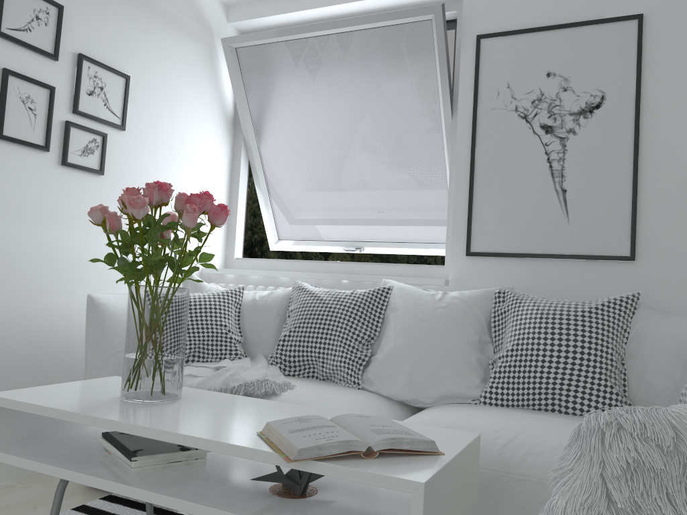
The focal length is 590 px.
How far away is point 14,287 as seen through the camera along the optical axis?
236 centimetres

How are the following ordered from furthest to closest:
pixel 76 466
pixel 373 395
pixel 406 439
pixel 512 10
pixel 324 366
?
pixel 512 10 → pixel 324 366 → pixel 373 395 → pixel 76 466 → pixel 406 439

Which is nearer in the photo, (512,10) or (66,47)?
(66,47)

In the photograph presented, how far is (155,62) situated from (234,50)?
55cm

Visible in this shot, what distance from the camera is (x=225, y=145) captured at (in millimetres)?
3561

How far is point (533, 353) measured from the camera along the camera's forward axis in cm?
210

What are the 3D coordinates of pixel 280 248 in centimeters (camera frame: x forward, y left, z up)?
(388, 41, 6)

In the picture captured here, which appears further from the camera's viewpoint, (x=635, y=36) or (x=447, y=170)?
(x=447, y=170)

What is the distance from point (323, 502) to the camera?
130 cm

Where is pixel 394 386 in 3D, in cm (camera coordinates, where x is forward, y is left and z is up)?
(229, -20, -50)

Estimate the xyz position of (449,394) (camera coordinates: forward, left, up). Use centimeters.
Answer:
(220, -39, -51)

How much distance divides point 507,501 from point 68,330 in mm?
1945

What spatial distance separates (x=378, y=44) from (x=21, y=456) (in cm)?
245

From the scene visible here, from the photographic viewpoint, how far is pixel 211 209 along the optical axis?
64.3 inches

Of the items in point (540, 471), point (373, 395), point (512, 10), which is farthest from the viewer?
point (512, 10)

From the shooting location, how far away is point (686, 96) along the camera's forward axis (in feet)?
8.15

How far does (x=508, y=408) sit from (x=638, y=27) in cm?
174

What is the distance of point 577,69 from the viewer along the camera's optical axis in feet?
8.76

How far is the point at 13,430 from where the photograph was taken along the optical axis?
1.62m

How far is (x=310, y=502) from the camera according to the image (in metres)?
1.30

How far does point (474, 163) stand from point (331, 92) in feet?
3.11

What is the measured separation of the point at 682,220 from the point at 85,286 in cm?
258

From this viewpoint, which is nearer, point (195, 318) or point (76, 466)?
point (76, 466)
